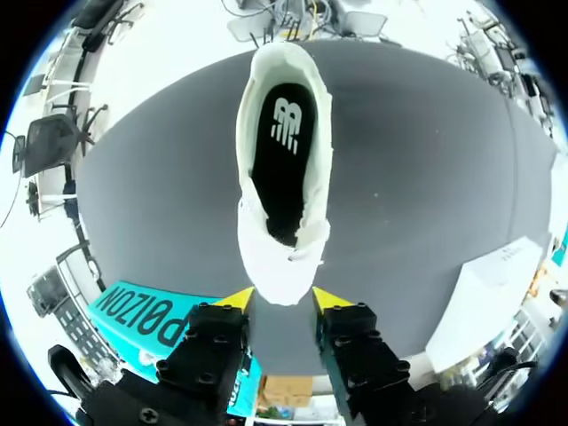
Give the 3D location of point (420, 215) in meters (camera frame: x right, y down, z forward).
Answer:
(0.200, -0.004, 0.225)

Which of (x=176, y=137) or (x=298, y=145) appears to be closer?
(x=298, y=145)

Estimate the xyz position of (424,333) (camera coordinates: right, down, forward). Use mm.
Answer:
(342, 282, 295)

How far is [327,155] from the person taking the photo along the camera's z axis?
14.8cm

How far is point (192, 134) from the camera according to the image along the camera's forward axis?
0.229m

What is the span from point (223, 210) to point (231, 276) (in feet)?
0.366

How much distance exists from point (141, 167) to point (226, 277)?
249 millimetres

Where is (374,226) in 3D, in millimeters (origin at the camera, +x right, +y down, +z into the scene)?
(124, 12, 239)

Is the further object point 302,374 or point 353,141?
point 302,374

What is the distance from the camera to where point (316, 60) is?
0.182 meters

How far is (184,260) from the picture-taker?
29.5cm

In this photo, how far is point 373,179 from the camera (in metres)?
0.222

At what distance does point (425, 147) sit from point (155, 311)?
532 millimetres

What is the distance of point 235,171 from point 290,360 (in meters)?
0.426

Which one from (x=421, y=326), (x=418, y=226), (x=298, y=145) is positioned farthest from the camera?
(x=421, y=326)

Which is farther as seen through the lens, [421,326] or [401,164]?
[421,326]

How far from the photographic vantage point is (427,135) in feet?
0.625

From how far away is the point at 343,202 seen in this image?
0.772 ft

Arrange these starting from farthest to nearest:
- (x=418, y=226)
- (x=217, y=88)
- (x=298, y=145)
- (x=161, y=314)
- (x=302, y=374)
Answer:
(x=302, y=374), (x=161, y=314), (x=418, y=226), (x=217, y=88), (x=298, y=145)

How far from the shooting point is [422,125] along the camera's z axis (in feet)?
0.616

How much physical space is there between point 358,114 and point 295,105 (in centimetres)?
9.0

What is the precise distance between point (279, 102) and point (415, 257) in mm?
296

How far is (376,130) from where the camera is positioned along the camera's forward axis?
202 mm
